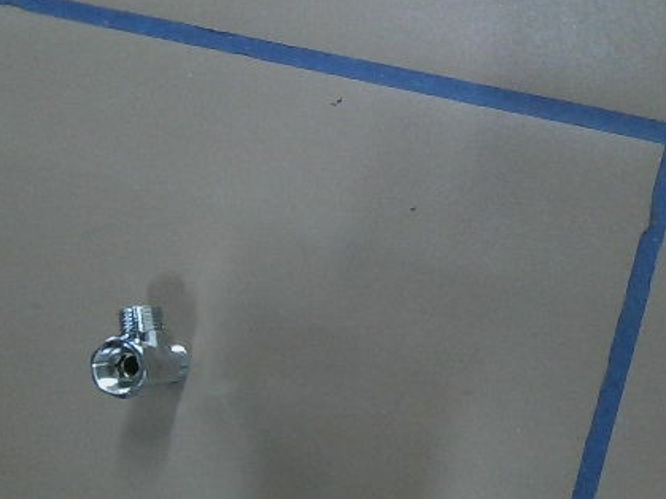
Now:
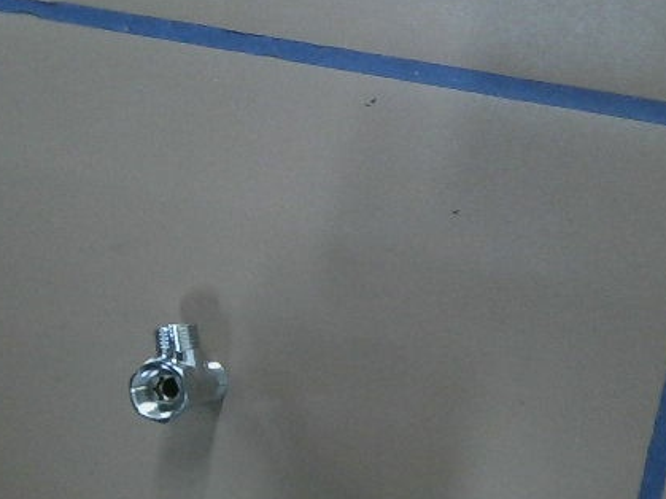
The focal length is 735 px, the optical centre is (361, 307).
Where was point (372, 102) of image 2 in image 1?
[338, 101]
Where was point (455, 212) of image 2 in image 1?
[413, 209]
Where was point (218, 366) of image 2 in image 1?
[181, 349]
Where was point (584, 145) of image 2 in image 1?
[536, 150]
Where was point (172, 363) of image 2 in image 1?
[134, 342]
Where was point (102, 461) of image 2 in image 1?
[68, 437]
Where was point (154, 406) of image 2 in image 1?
[115, 382]
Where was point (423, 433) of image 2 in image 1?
[375, 419]
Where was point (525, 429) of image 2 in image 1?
[471, 418]
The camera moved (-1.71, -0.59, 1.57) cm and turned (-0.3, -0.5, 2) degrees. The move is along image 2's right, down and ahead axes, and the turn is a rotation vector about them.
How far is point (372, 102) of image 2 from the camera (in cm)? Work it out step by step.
Match in image 1: (338, 101)
Lens distortion: small
Without the rotation = (338, 101) rotated by (0.3, 0.5, -2) degrees = (337, 98)
Parallax in x = 337 - 372 = -35 px
Pixels from centre = 337 - 361 = -24 px
Depth = (focal length * move right - pixels from centre * move ahead) / parallax = (735 * (-1.71) - (-24) * 1.57) / (-35) = (-1256.85 - (-37.68)) / (-35) = -1219.17 / (-35) = 34.8 cm
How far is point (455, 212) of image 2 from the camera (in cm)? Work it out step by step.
Match in image 1: (413, 209)
Lens distortion: small
Without the rotation = (413, 209) rotated by (0.3, 0.5, -2) degrees = (416, 203)
Parallax in x = 416 - 455 = -39 px
Pixels from centre = 416 - 361 = 55 px
Depth = (focal length * move right - pixels from centre * move ahead) / parallax = (735 * (-1.71) - 55 * 1.57) / (-39) = (-1256.85 - 86.35) / (-39) = -1343.2 / (-39) = 34.4 cm
